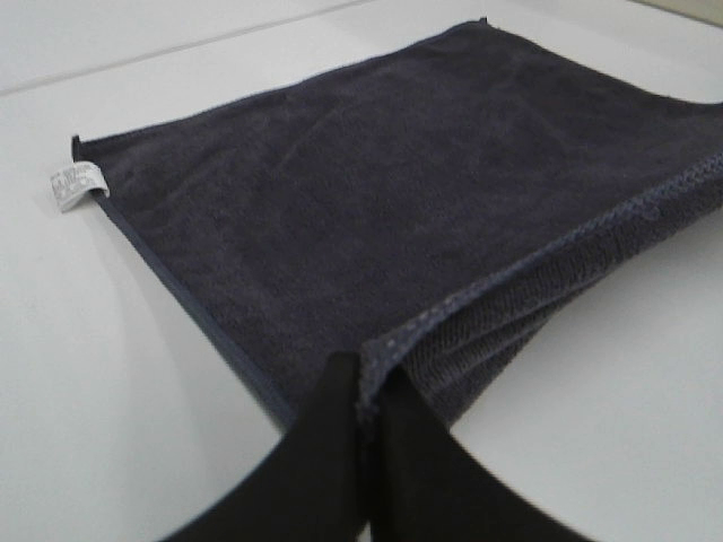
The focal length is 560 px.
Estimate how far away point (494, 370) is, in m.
0.21
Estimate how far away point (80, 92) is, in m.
0.39
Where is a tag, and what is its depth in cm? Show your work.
Location: (69, 184)
Edges: (54, 192), (103, 175)
Apparent size = sqrt((103 - 54)**2 + (192 - 175)**2) = 52 px
True size ~ 2.6 cm
Distance from the camera = focal length * true size / apparent size = 560 * 2.6 / 52 = 28.0 cm
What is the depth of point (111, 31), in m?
0.46
